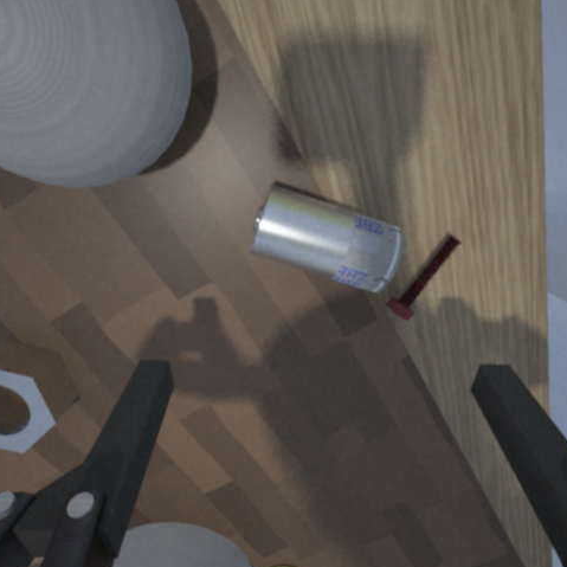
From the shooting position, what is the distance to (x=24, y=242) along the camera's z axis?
15.2cm

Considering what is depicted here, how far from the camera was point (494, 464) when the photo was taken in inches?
7.84

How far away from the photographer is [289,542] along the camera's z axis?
0.695 ft

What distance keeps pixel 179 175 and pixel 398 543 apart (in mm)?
225

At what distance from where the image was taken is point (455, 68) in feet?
0.455

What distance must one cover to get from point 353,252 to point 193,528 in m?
0.173

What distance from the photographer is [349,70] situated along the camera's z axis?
13.8cm

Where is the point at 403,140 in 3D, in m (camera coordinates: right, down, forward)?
(0.045, -0.053, 0.146)

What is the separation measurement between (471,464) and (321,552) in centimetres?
9.7

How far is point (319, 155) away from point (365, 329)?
0.076 m

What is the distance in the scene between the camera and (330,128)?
0.143 meters

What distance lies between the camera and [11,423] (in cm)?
16.4

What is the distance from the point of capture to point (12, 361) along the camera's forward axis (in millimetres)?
154

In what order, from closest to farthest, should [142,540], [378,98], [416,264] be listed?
[378,98] < [416,264] < [142,540]

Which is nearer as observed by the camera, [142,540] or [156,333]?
[156,333]

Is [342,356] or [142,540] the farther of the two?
[142,540]

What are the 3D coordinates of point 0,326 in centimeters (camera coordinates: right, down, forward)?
(-12.0, 1.8, 16.4)
